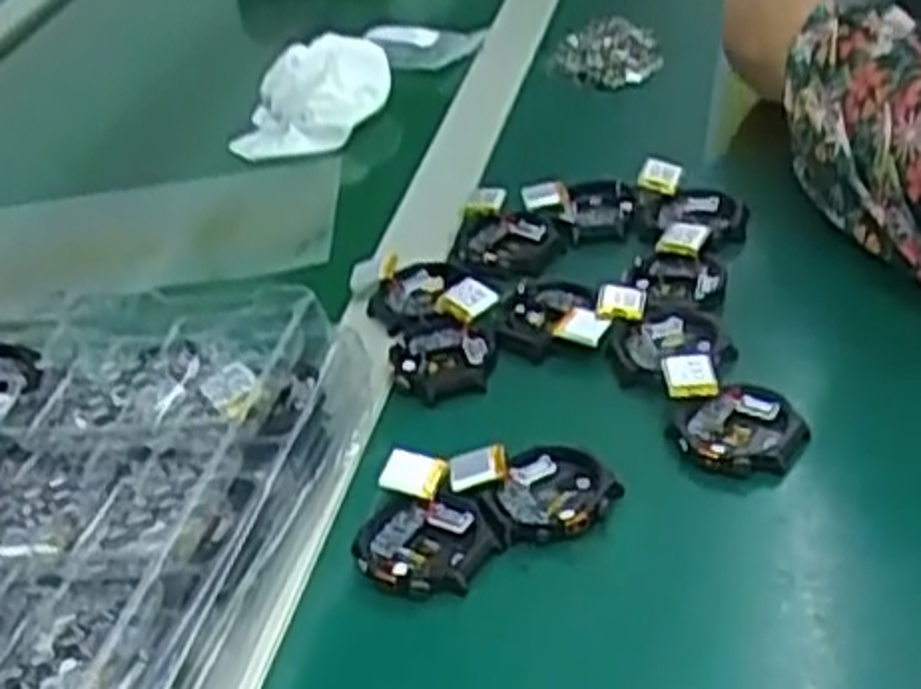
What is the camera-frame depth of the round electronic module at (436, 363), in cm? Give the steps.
Edges: (388, 359), (496, 359)
True size across the line of sight ≈ 5.0 cm
Size in the image = 496 - 388 = 108 px
Focal length ≈ 1210 px
Depth = focal length * true size / size in the image = 1210 * 5.0 / 108 = 56.0 cm
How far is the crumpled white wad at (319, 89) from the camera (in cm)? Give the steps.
Edges: (249, 161), (372, 41)
True size across the line of sight ≈ 10.6 cm
Size in the image = sqrt((372 - 249)^2 + (161 - 41)^2) = 172 px
Depth = focal length * true size / size in the image = 1210 * 10.6 / 172 = 74.6 cm
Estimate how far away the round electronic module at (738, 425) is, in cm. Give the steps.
Edges: (666, 431), (810, 431)
True size across the line of sight ≈ 5.9 cm
Size in the image = 810 - 666 = 144 px
Depth = focal length * true size / size in the image = 1210 * 5.9 / 144 = 49.6 cm
